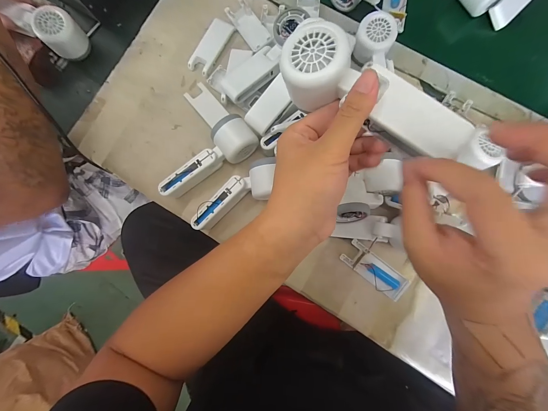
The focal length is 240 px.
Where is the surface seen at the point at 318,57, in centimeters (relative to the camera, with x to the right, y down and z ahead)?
(3.5, -11.8, 19.0)

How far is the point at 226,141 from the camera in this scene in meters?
0.356

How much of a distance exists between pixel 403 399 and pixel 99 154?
67.8 cm

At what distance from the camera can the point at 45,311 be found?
46.53 inches

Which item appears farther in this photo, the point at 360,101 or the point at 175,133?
the point at 175,133

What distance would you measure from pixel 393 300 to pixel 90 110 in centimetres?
59.5

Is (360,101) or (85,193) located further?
(85,193)

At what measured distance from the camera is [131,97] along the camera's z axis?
1.363 ft

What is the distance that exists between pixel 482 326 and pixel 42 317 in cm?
169.3

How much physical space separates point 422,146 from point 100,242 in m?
0.699

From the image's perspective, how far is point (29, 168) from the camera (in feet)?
1.005

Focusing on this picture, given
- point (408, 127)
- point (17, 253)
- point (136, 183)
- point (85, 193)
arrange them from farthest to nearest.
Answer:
1. point (85, 193)
2. point (17, 253)
3. point (136, 183)
4. point (408, 127)

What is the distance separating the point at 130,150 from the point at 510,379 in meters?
0.534

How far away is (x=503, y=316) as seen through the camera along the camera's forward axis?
16.8 cm

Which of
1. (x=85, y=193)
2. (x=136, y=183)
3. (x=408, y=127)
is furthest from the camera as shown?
(x=85, y=193)

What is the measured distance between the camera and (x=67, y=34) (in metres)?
0.378

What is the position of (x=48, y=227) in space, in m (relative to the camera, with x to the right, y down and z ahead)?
(-0.466, 0.045, 0.494)

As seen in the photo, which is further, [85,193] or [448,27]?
[85,193]

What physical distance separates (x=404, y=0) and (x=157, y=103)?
45.2 cm

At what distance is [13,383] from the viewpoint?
743mm

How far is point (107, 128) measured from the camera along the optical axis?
0.422 m

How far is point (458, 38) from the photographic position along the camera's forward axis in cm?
44.6

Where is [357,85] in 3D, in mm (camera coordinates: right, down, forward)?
(62, -90, 178)
